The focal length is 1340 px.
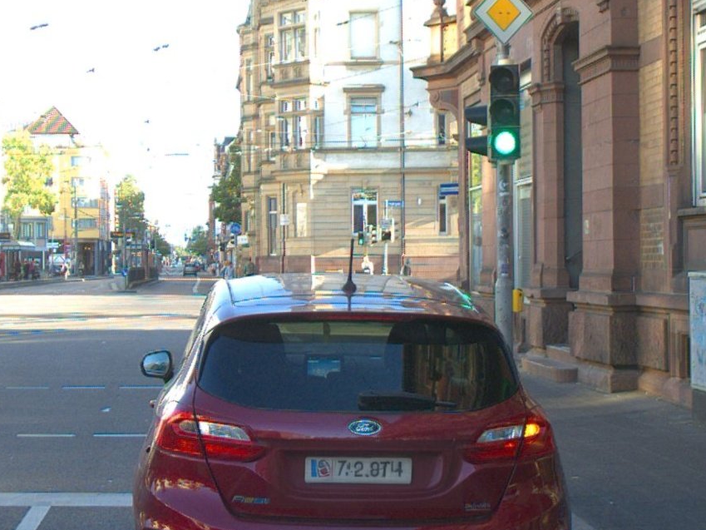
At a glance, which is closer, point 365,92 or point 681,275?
point 681,275

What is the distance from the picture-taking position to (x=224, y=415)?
15.5 feet

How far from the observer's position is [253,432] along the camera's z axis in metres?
4.67

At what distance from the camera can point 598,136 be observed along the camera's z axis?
49.7ft

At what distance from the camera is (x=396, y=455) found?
15.4 ft

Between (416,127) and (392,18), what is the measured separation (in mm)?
4963

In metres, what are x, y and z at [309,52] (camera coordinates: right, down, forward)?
(-2.02, -9.34, 61.97)

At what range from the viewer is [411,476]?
4643 millimetres

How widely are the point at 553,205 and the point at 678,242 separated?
151 inches

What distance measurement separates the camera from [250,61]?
77633mm

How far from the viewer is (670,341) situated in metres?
13.7

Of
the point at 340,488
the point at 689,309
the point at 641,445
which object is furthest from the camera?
the point at 689,309

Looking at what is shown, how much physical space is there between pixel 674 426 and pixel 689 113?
131 inches

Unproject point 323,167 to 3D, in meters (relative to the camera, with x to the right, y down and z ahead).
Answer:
(-1.37, -4.33, 62.55)

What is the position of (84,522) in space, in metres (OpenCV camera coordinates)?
(-1.60, 1.47, 7.95)

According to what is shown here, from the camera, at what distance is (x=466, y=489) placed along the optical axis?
4686mm

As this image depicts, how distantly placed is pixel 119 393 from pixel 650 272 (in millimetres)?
6167

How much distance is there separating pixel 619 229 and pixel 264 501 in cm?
1047

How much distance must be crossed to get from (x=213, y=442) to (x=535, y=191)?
13.5 metres

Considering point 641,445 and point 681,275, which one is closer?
point 641,445

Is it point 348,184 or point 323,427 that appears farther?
point 348,184

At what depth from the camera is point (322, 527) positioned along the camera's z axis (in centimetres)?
465

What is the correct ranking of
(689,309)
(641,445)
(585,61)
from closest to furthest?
(641,445), (689,309), (585,61)
